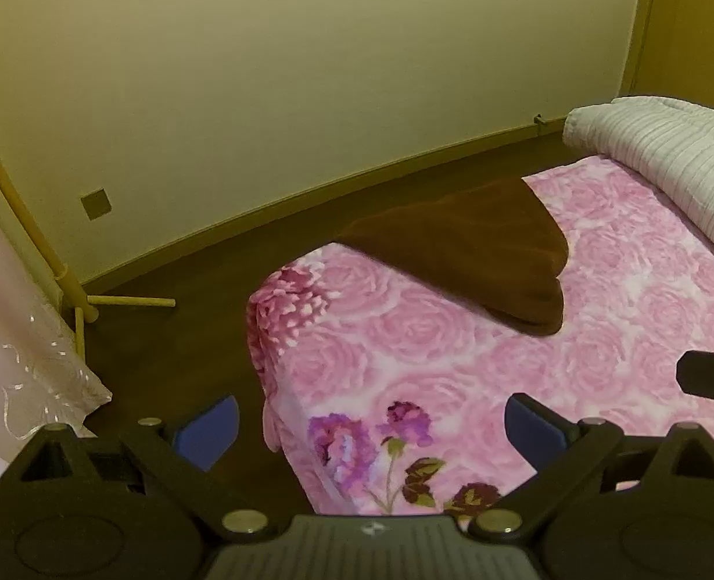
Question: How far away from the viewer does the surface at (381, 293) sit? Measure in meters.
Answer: The surface at (381, 293) has a depth from the camera of 0.637 meters.

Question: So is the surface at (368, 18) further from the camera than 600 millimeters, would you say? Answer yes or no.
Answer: Yes.

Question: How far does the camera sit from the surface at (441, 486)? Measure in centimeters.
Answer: Along the camera's viewing axis, the surface at (441, 486) is 45.2 centimeters out.

